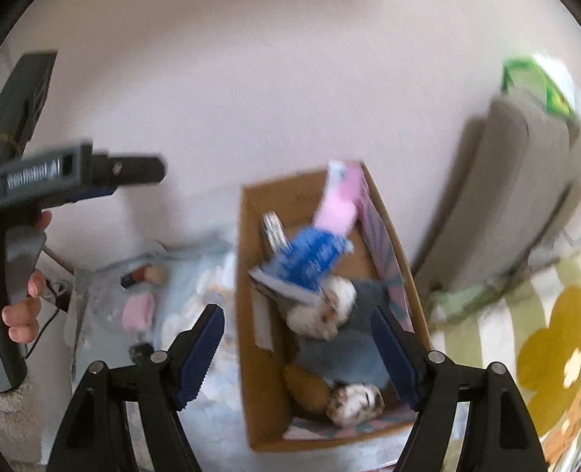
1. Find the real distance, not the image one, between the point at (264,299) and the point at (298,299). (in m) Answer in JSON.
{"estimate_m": 0.044}
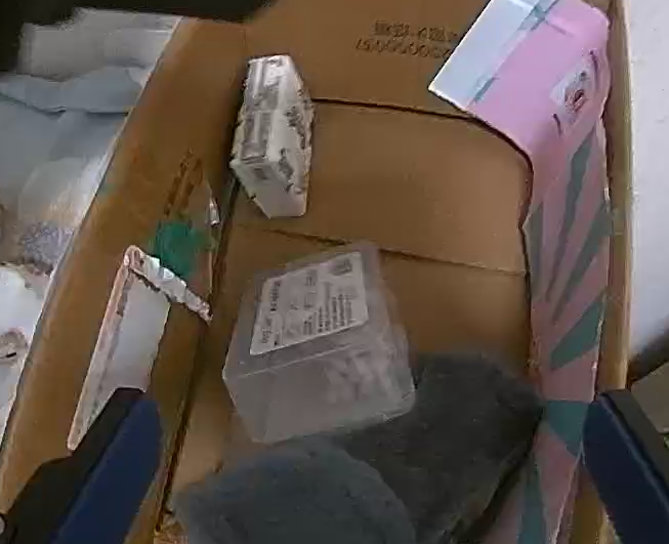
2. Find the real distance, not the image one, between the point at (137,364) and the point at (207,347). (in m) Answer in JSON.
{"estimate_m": 0.055}
